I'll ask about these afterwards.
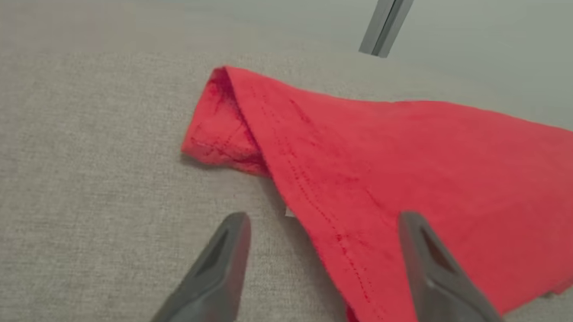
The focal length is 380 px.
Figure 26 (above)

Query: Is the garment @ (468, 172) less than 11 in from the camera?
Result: yes
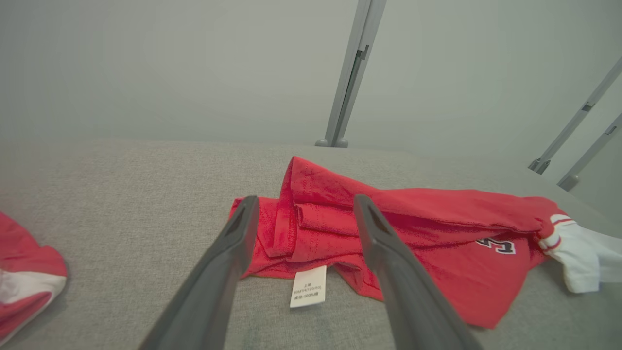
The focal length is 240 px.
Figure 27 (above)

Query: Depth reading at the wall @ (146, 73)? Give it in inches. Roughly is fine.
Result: around 19 in
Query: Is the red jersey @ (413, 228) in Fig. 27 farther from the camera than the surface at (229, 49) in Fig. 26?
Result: no
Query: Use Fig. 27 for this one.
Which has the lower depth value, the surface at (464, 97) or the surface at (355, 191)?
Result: the surface at (355, 191)
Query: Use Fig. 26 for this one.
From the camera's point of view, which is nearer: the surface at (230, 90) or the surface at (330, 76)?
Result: the surface at (230, 90)
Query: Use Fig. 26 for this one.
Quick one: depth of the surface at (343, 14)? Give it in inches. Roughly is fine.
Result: around 26 in
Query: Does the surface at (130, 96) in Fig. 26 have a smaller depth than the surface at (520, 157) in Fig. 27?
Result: yes
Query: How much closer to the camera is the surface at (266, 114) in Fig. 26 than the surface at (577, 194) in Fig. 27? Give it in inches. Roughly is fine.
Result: 25 in
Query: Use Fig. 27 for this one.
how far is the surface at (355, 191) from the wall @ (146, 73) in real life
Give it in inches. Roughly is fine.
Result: around 20 in
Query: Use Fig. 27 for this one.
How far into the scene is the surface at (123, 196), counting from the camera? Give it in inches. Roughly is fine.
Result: around 9 in
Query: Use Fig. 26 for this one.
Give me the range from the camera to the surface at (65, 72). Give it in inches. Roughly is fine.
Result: around 9 in
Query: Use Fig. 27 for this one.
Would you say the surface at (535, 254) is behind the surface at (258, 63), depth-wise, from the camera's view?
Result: no
